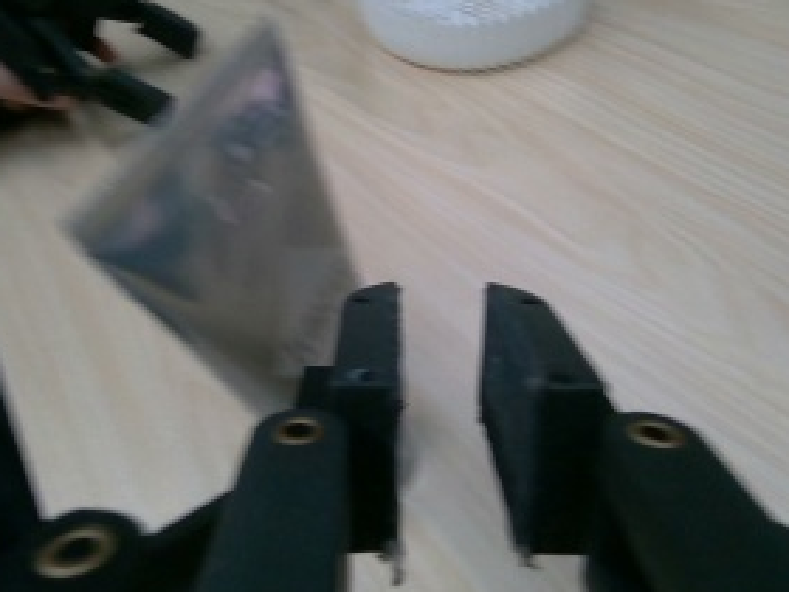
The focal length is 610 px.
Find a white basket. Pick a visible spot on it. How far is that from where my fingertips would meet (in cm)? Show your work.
Where the fingertips would meet: at (427, 322), depth: about 11.2 cm
White basket: at (474, 21), depth: about 33.1 cm
Ahead = object depth - fingertip depth = 33.1 - 11.2 = 21.9 cm
Right of the fingertips: about 4.3 cm
Down from the fingertips: about -15.1 cm
Straight-line distance = sqrt(ahead^2 + right^2 + down^2) = sqrt(21.9^2 + 4.3^2 + (-15.1)^2) = 26.9 cm
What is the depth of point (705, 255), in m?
0.243
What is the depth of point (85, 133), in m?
0.399
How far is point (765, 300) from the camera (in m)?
0.225
